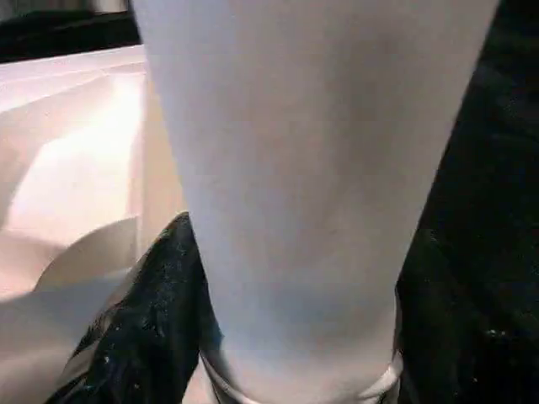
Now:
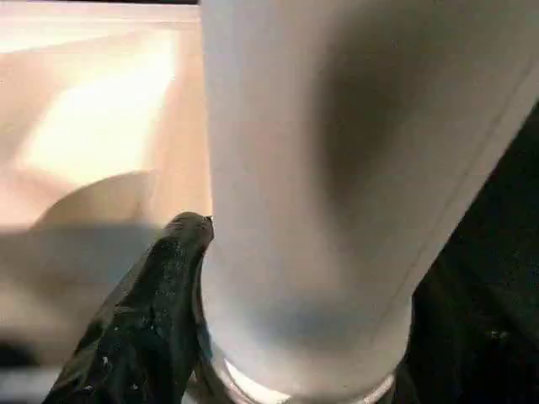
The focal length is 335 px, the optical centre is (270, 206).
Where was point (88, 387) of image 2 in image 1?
on the gripper
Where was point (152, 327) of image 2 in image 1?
on the gripper
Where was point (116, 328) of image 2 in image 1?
on the gripper
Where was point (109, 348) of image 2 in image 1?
on the gripper
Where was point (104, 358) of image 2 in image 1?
on the gripper
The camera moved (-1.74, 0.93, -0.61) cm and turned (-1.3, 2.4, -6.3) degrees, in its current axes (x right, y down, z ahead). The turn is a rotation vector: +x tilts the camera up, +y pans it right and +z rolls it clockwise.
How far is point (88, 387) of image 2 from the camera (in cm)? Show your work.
Match in image 1: it moves with the camera, so can't triangulate
Depth ~ 5.2 cm
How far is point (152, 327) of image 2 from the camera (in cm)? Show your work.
Match in image 1: it moves with the camera, so can't triangulate
Depth ~ 6.1 cm
